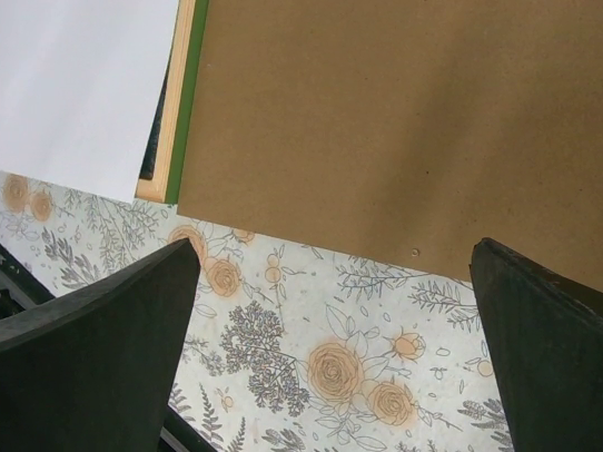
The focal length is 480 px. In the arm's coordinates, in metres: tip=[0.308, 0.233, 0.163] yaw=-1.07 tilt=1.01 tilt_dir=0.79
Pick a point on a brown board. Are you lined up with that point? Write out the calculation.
Brown board: at (429, 85)
Where the gripper would land if lowered straight down: (442, 236)
Error right in the picture ≈ -0.005 m
Error up in the picture ≈ 0.093 m
Picture right, in the arm's axes = (cos(yaw), sin(yaw)) = (cos(-1.07), sin(-1.07)) = (0.480, -0.877)
Picture up, in the arm's axes = (-sin(yaw), cos(yaw)) = (0.877, 0.480)
Move = error right × picture right + error up × picture up = -0.005 × (0.480, -0.877) + 0.093 × (0.877, 0.480) = (0.079, 0.049) m
New position = tip + move = (0.308, 0.233) + (0.079, 0.049) = (0.387, 0.282) m
Distance to move = √(0.079² + 0.049²) = 0.093 m
Lined up (within 0.02 m)? 0.093 ≥ 0.02, so no
